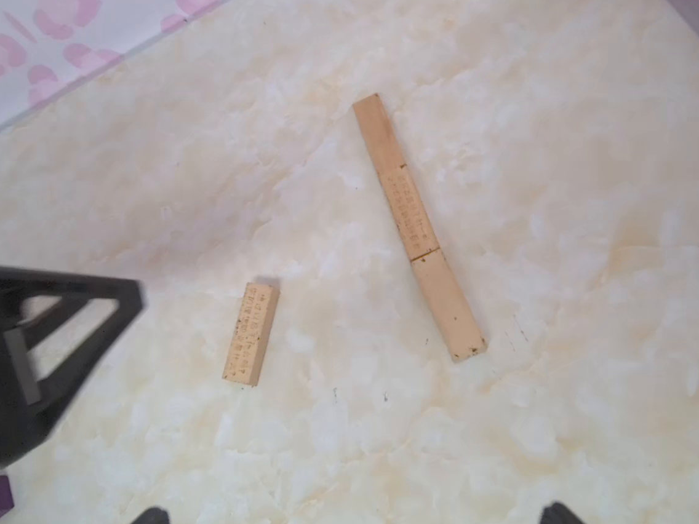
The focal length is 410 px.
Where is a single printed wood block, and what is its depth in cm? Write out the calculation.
Position in the image: (251, 334)
Edges: (239, 382), (266, 278)
Size in the image = √((266 − 239)² + (382 − 278)²) = 107 px
Real size ≈ 8.1 cm
Depth = focal length × real size / size in the image = 410 × 8.1 / 107 = 31.0 cm
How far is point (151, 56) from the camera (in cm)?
47.5
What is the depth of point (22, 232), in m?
0.447
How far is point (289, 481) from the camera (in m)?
0.302
